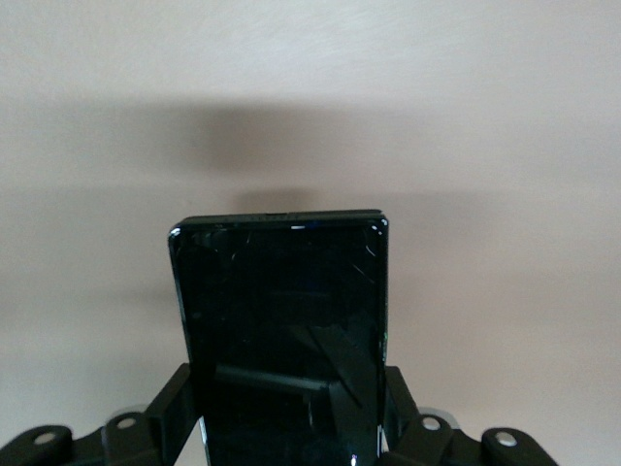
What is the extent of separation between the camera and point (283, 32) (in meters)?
0.160

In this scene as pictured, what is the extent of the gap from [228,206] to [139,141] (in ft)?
0.165

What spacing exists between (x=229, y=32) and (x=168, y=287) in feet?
0.430

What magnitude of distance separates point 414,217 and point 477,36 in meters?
0.088

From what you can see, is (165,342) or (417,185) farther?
(165,342)

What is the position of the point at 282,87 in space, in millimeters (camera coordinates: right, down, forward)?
(-14, -67, 169)

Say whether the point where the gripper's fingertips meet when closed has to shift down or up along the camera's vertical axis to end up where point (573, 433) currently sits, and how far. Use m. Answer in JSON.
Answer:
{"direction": "down", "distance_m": 0.083}

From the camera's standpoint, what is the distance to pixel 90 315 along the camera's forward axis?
0.208 m

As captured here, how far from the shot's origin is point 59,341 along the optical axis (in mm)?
213

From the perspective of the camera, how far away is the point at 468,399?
0.255 metres

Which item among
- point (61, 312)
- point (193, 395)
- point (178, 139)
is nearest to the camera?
point (193, 395)

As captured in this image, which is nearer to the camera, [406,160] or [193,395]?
[193,395]

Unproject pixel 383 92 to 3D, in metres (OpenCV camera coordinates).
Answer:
(0.032, -0.067, 0.173)

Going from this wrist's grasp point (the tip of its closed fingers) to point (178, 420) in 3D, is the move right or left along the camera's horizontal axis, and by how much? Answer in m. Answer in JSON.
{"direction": "left", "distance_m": 0.038}

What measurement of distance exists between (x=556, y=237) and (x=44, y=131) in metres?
0.267

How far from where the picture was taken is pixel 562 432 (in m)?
0.275

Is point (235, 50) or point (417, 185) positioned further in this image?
point (417, 185)

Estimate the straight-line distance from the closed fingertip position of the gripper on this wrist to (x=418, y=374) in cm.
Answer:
11.4

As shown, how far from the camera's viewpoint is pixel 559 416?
10.57 inches

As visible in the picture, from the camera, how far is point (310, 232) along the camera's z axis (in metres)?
0.122

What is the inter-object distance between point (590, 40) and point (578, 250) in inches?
4.35

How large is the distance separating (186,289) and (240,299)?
19 mm

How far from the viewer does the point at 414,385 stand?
0.246m

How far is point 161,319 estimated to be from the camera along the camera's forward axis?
212mm

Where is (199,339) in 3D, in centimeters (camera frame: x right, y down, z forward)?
(-4.1, 3.6, 13.4)

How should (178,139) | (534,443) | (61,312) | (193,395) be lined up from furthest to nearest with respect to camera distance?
(61,312) → (178,139) → (193,395) → (534,443)

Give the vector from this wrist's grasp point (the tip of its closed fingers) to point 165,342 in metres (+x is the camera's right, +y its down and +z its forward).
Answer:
(-0.076, -0.001, 0.054)
